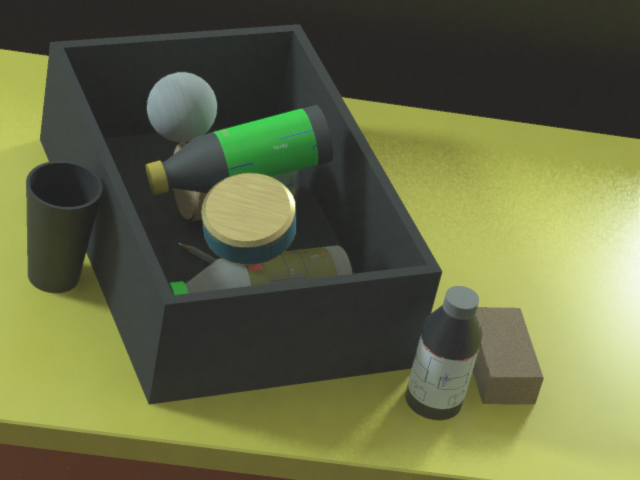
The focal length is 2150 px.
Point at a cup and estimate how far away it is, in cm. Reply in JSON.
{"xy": [59, 222], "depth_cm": 192.3}
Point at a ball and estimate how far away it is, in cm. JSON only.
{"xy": [181, 107], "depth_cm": 202.9}
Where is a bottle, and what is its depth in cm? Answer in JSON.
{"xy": [246, 152], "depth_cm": 199.5}
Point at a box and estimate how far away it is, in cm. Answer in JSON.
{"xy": [506, 358], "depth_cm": 197.3}
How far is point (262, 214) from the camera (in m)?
1.95
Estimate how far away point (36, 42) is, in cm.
240.8
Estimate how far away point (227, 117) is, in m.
2.21
